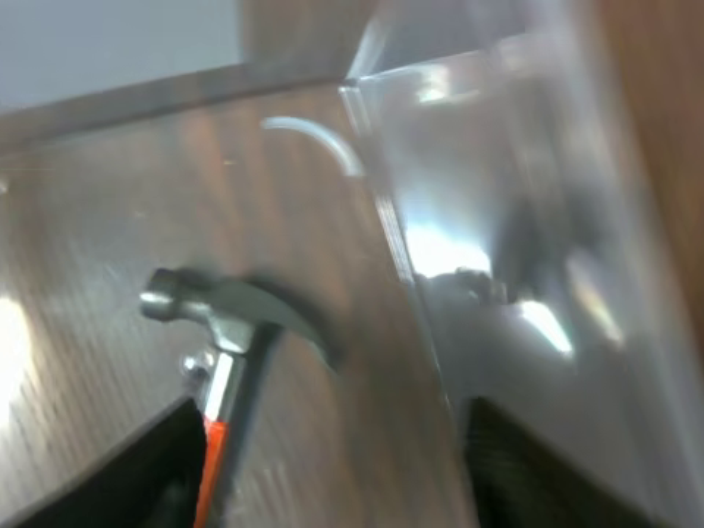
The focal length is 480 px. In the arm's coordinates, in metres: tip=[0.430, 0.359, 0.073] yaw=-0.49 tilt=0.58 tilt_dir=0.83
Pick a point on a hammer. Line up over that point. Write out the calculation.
Hammer: at (244, 314)
Going straight down, the gripper lands at: (298, 387)
Error right in the picture ~ -0.019 m
Error up in the picture ~ 0.026 m
Picture right, in the arm's axes = (cos(yaw), sin(yaw)) = (cos(-0.49), sin(-0.49)) = (0.882, -0.471)
Picture up, in the arm's axes = (-sin(yaw), cos(yaw)) = (0.471, 0.882)
Move = error right * picture right + error up * picture up = -0.019 * (0.882, -0.471) + 0.026 * (0.471, 0.882) = (-0.005, 0.032) m
Target = tip + move = (0.430, 0.359) + (-0.005, 0.032) = (0.425, 0.391) m
Distance to move = sqrt((-0.005)**2 + 0.032**2) = 0.032 m
Lined up to begin with (within 0.02 m)? 0.032 >= 0.02, so no
